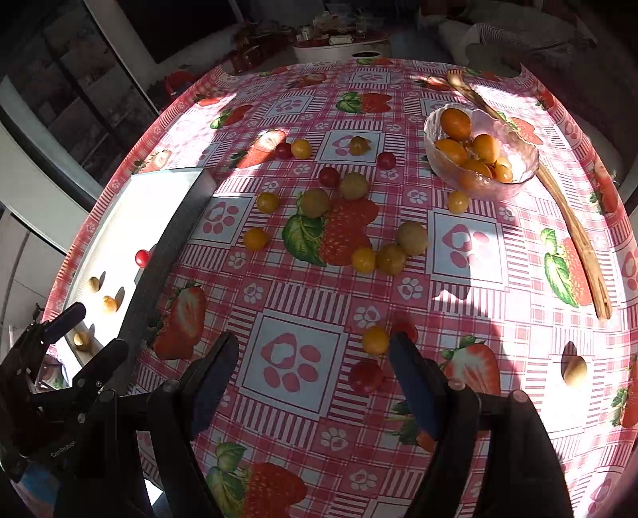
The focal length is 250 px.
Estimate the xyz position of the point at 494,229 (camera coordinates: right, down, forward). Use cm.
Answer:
(16.6, -3.9, 17.7)

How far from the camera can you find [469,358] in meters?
0.143

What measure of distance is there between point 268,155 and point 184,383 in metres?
0.286

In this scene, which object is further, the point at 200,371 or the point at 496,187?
the point at 496,187

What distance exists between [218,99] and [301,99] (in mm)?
263

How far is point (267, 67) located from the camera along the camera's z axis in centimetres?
207.8

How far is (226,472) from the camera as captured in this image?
142 mm

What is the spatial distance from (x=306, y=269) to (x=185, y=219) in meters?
0.156

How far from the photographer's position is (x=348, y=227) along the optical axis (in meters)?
0.213

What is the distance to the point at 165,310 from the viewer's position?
22.3 cm

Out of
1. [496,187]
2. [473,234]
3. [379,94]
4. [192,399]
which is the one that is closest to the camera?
[192,399]

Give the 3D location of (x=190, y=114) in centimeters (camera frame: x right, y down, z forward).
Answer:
(-27.9, -36.2, 42.5)

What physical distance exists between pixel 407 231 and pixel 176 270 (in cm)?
23.4

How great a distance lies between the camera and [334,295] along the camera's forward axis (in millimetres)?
190

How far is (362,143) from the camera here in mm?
237

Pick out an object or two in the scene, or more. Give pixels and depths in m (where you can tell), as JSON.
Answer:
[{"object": "long wooden utensil", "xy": [574, 227]}, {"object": "pale fruit", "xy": [574, 371]}, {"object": "yellow fruit", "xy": [375, 339], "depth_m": 0.151}, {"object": "red tomato", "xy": [365, 375], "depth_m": 0.142}]

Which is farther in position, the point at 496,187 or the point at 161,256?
the point at 161,256

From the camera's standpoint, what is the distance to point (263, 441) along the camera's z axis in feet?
0.496
